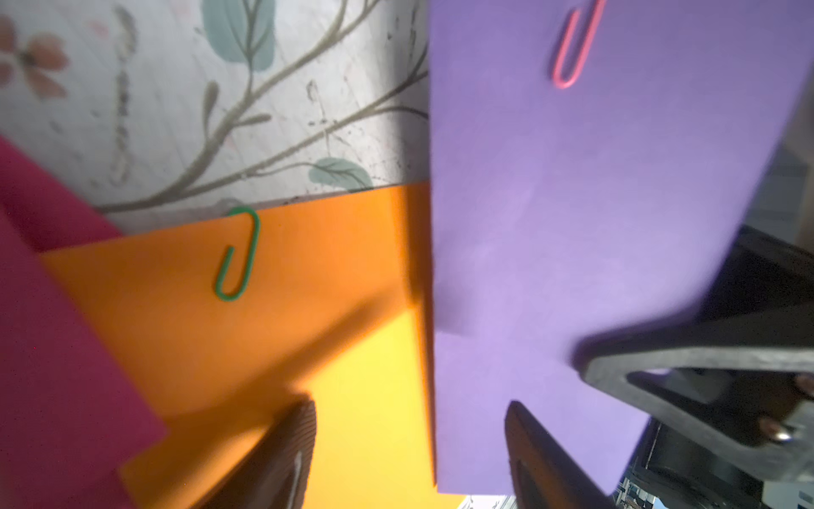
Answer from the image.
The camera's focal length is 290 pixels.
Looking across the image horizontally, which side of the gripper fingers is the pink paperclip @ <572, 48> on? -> right
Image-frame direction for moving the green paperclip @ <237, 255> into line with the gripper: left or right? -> right
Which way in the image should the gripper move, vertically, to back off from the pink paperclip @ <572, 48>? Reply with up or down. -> down
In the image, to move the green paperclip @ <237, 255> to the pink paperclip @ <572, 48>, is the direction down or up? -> up
